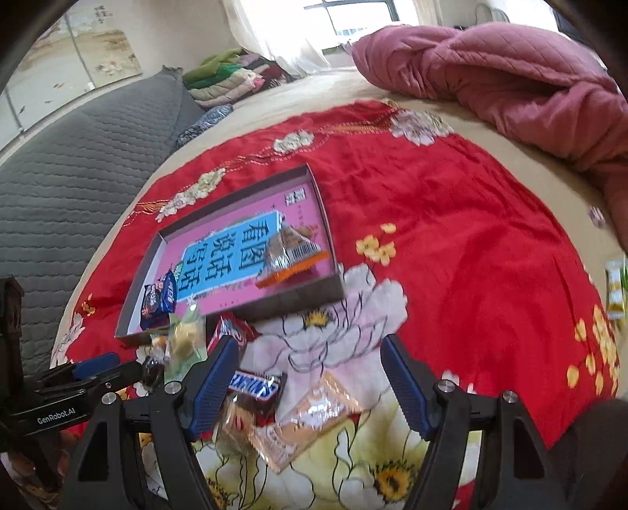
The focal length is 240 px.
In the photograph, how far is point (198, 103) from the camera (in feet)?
4.45

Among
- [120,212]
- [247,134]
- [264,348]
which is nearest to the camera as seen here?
[264,348]

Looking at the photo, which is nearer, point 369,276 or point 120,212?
point 369,276

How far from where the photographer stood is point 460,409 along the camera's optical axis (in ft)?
0.19

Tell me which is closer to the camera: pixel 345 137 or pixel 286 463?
pixel 286 463

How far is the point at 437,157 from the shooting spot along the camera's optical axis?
30.6cm

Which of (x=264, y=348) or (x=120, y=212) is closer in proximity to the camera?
(x=264, y=348)

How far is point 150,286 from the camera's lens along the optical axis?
27.5 cm

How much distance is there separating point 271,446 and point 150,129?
1.43 metres

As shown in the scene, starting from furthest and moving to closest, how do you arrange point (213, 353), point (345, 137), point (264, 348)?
point (345, 137), point (264, 348), point (213, 353)

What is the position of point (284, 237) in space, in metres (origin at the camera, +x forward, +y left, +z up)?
(0.222, 0.025, 0.035)

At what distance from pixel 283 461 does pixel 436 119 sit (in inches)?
22.31

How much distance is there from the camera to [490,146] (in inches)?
11.88

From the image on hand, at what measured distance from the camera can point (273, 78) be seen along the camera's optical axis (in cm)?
158.2

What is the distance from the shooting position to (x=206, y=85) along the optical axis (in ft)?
4.20

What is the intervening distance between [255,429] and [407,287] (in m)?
0.16

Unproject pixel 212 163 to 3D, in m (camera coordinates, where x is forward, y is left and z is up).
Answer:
(0.557, 0.266, 0.298)

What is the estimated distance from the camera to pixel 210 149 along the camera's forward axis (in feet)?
2.05

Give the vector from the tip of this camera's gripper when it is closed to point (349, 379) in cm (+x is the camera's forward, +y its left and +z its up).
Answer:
(3.1, -2.6, -3.9)

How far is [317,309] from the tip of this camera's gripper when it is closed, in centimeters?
8.1

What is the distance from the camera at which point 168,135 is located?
3.322 ft

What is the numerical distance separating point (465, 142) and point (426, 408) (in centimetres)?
42.2

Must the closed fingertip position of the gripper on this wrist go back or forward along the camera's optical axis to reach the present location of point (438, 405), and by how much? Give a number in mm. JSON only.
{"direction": "back", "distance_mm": 64}

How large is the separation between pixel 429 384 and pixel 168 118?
1622mm

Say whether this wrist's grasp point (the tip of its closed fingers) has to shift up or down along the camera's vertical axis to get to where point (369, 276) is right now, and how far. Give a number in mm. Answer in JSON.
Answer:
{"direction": "up", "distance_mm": 35}

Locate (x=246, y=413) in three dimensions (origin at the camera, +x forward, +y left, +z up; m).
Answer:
(0.148, 0.046, -0.100)

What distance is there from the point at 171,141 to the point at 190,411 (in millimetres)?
1462
